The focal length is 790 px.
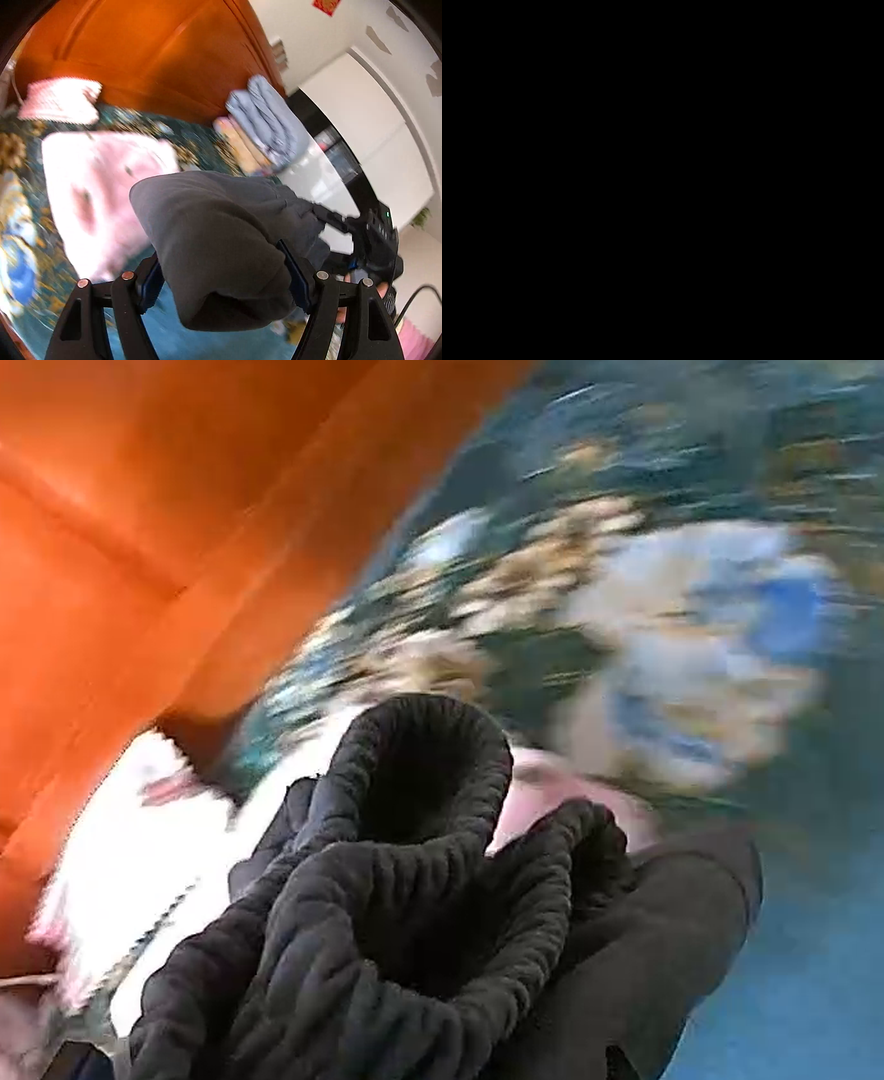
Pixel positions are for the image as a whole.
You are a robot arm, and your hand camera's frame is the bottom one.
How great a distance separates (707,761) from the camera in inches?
17.07

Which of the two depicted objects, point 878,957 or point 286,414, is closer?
point 878,957

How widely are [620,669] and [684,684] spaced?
5.4 centimetres

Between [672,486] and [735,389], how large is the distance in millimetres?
127

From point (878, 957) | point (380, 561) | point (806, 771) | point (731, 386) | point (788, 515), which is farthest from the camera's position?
point (380, 561)

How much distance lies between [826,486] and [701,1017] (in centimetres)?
36.7

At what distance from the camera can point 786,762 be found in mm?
401

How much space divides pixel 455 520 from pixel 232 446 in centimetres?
22.7

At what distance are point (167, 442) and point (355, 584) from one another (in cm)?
22.2

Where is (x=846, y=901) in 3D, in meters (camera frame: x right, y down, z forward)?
(0.197, 0.078, 0.335)

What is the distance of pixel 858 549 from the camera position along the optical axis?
1.457ft

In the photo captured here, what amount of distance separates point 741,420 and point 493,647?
0.938ft

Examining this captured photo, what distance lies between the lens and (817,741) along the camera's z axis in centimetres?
39.6

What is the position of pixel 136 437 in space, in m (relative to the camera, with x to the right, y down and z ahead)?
(-0.261, -0.262, 0.635)

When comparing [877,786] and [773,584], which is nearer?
[877,786]

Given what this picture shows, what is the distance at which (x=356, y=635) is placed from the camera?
76.3cm

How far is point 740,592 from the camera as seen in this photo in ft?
1.603

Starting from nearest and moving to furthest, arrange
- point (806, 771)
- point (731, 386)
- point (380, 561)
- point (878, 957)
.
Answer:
point (878, 957), point (806, 771), point (731, 386), point (380, 561)

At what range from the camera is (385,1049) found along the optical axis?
0.349 feet

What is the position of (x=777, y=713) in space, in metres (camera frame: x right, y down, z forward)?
(0.192, -0.009, 0.423)

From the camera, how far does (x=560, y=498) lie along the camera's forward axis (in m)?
0.675

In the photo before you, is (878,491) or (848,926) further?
(878,491)

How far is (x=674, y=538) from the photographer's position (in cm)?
55.8
